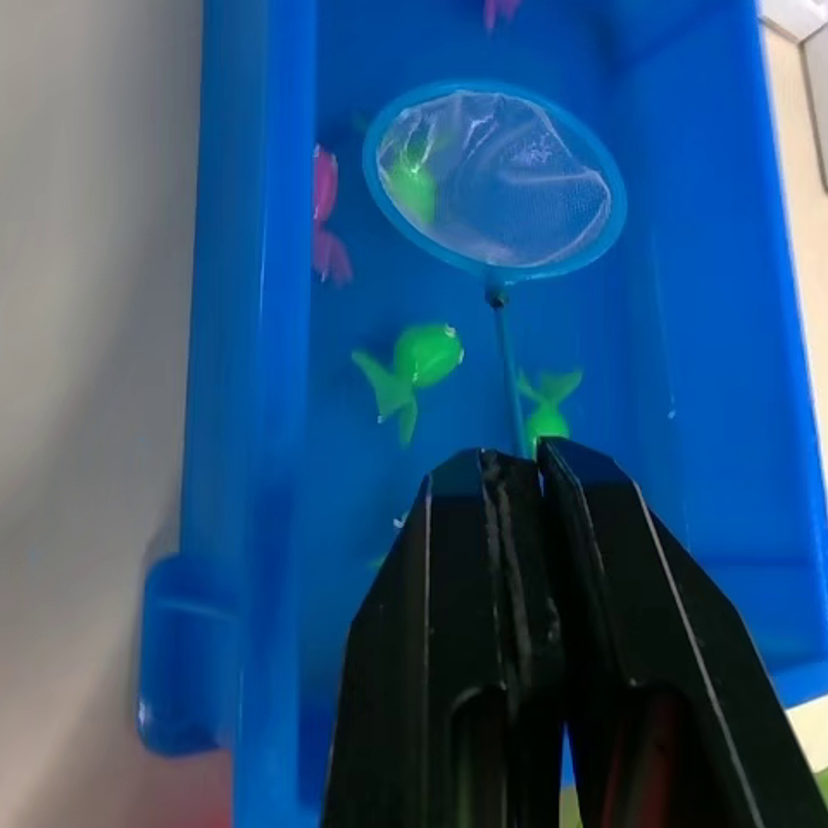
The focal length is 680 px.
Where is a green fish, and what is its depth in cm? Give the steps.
Location: (428, 354)
Opposite edges: (376, 399), (457, 365)
Span in the image = √((457 − 376)² + (399 − 365)²) = 88 px
Physical span ≈ 2.8 cm
Distance from the camera = focal length × physical span ÷ span in the image = 680 × 2.8 ÷ 88 = 21.6 cm
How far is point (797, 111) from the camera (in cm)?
44.6
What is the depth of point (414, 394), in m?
0.207
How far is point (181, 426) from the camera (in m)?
0.186
